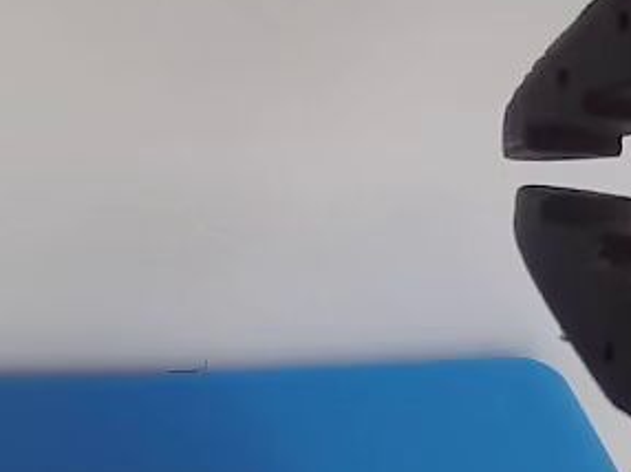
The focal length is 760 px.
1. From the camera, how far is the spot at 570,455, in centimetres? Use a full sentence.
From the lens, the spot at 570,455 is about 28.0 cm away.
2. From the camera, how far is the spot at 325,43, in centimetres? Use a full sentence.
From the lens, the spot at 325,43 is about 24.4 cm away.
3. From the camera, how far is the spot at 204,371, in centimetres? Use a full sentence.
From the lens, the spot at 204,371 is about 28.0 cm away.
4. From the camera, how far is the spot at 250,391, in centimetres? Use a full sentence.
From the lens, the spot at 250,391 is about 27.1 cm away.
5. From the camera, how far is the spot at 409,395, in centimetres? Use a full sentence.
From the lens, the spot at 409,395 is about 28.6 cm away.
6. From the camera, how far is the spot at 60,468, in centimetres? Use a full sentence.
From the lens, the spot at 60,468 is about 22.9 cm away.
